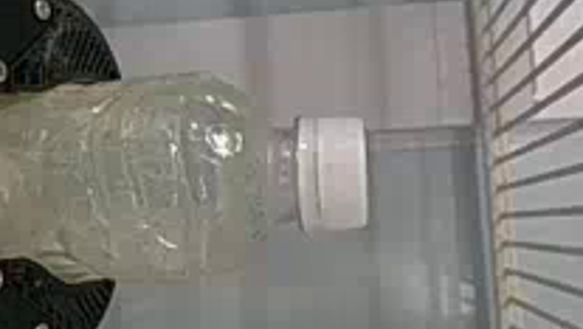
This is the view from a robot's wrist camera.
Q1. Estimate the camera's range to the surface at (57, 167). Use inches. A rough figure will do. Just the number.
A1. 6

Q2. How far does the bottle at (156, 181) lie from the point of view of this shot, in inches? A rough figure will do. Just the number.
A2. 6

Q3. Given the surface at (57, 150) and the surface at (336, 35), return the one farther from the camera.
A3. surface at (336, 35)

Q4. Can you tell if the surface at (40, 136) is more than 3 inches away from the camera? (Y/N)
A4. Y.

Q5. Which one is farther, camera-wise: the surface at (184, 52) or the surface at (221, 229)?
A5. surface at (184, 52)

